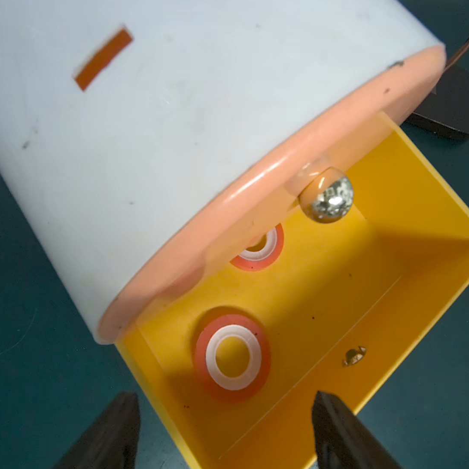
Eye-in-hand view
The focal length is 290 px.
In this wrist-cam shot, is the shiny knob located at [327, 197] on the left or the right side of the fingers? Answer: To grasp the shiny knob located at [327, 197], the jaws have to slide right.
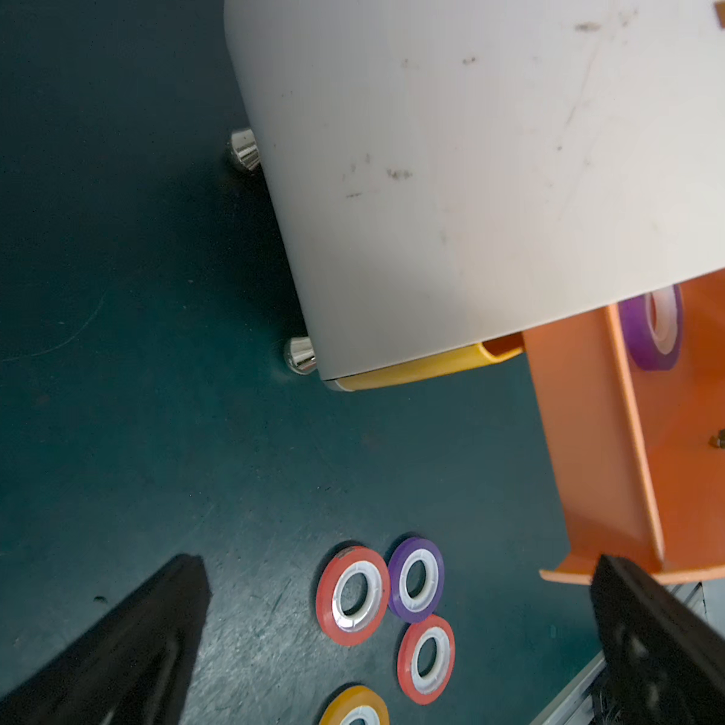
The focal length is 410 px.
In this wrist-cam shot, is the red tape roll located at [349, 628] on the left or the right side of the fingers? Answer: To grasp the red tape roll located at [349, 628], the jaws have to slide left.
